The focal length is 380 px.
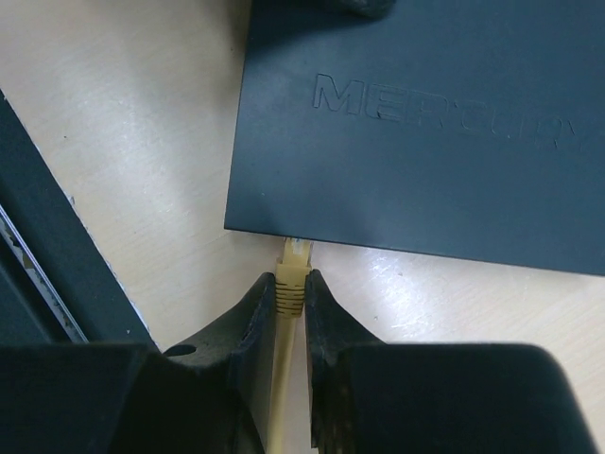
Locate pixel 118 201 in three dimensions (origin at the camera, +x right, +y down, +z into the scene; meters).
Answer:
(-0.072, -0.011, 0.144)

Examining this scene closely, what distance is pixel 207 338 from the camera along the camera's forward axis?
0.268ft

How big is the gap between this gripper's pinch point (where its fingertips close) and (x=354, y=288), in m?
0.027

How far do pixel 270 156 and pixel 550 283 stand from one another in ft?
0.437

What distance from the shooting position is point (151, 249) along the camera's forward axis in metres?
0.147

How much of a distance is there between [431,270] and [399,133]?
62 mm

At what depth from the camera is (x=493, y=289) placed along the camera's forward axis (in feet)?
0.525

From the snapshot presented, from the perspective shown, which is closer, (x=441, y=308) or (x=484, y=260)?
(x=484, y=260)

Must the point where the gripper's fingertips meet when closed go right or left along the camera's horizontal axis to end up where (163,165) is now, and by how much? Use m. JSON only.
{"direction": "left", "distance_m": 0.049}

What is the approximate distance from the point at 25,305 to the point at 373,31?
0.542 ft

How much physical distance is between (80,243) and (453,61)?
0.152 metres

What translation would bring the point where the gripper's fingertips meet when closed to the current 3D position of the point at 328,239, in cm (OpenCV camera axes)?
(1.4, -1.6, -1.9)

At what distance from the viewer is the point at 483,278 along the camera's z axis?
15.9cm

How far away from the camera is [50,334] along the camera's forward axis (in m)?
0.148

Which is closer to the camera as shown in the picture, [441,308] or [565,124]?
[565,124]

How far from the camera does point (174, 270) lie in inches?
5.86

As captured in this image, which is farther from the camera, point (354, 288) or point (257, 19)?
point (354, 288)

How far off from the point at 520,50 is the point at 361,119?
6.0 cm

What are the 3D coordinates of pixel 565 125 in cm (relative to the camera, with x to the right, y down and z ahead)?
(9.2, -3.7, 12.9)

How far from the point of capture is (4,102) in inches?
5.41

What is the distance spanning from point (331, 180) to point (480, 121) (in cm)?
5.5

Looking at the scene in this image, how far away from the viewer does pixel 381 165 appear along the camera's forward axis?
128 mm

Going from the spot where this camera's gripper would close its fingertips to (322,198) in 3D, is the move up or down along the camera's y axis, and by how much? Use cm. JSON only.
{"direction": "up", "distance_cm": 3.0}

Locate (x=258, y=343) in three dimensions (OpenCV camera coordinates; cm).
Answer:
(-1.1, 2.6, 8.7)

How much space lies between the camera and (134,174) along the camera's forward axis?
144 millimetres
